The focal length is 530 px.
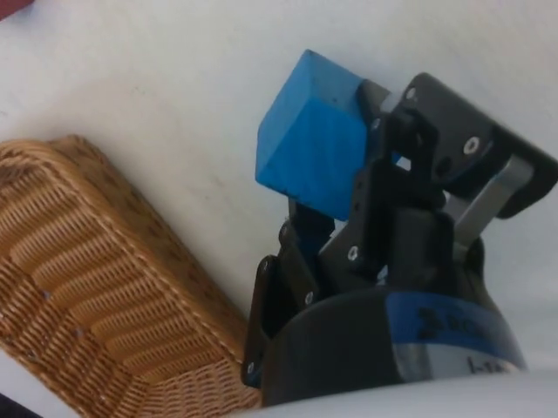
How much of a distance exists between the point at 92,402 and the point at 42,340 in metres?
0.079

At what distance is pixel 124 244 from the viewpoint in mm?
349

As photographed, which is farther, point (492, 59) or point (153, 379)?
point (153, 379)

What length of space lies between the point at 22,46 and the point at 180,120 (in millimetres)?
109

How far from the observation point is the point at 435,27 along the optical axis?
0.308 meters

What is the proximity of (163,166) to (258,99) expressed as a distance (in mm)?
91

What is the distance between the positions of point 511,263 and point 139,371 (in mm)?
348

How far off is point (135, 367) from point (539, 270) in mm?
366

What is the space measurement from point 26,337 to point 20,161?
0.645 ft

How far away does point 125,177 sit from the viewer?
39.5cm

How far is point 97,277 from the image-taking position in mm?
440

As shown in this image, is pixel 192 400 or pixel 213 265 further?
pixel 192 400

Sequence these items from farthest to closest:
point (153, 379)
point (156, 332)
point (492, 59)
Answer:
point (153, 379) → point (156, 332) → point (492, 59)

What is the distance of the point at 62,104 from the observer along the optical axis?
0.366 m

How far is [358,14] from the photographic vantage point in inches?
12.16

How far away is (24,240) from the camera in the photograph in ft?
1.396

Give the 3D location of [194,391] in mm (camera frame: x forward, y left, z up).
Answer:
(497, 80, -162)

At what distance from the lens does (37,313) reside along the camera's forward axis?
0.455 m

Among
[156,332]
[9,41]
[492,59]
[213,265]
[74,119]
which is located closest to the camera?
[492,59]

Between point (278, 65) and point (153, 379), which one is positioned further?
point (153, 379)

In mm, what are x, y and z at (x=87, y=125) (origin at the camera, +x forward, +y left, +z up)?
(374, 135, 65)

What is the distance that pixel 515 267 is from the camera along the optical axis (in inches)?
16.01

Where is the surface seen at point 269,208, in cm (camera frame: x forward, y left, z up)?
(39.9, 0.8, 0.7)
